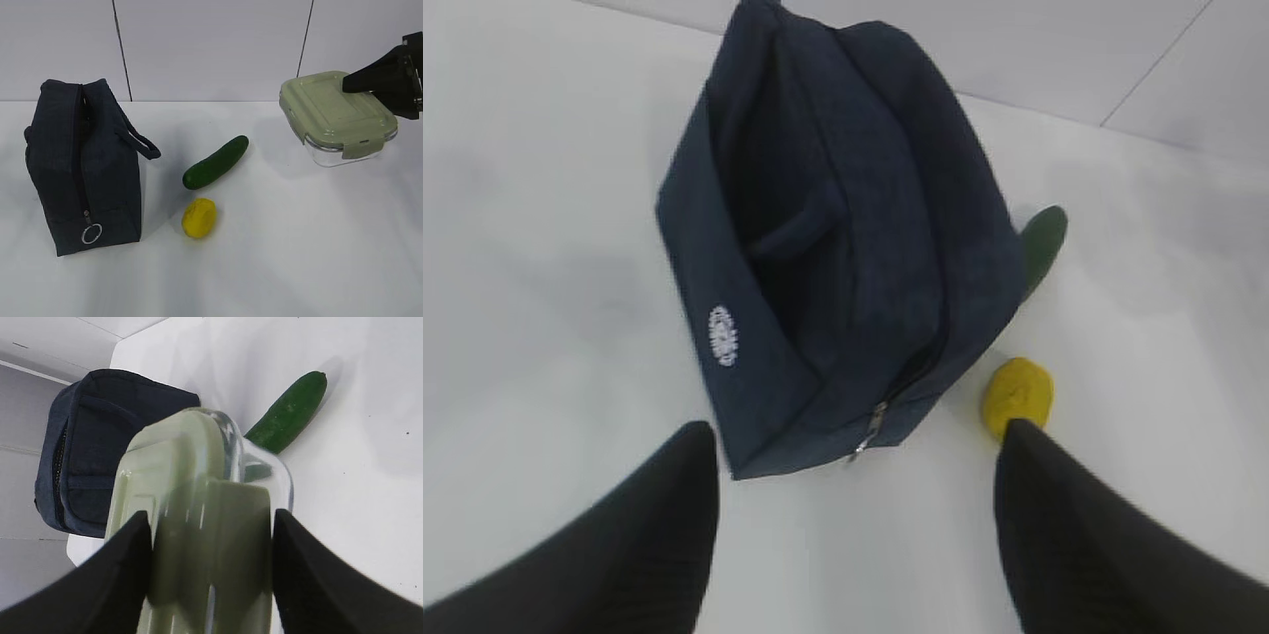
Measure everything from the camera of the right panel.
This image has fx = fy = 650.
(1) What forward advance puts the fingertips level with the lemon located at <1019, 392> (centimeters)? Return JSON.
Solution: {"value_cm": 30.7}
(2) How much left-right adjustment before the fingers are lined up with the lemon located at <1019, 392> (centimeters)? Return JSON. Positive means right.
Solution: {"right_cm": 11.9}
